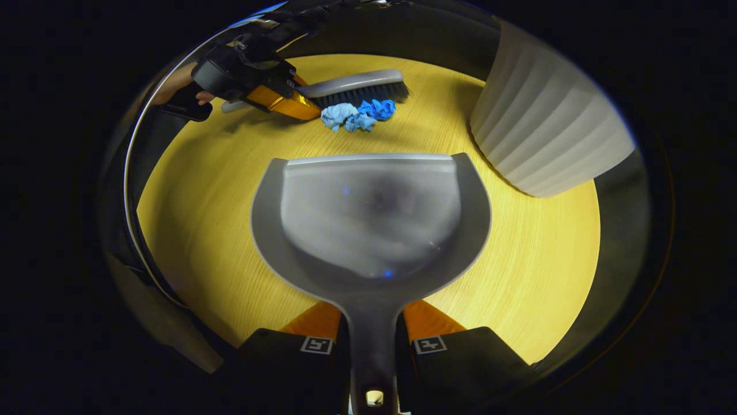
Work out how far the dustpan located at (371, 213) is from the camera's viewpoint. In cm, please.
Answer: 17.7
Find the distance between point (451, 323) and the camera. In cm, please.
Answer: 8.2
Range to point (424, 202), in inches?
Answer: 6.9
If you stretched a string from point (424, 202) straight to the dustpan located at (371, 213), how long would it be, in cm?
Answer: 5.4
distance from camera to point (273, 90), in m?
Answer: 0.154
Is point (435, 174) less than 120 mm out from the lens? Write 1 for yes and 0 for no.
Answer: 0
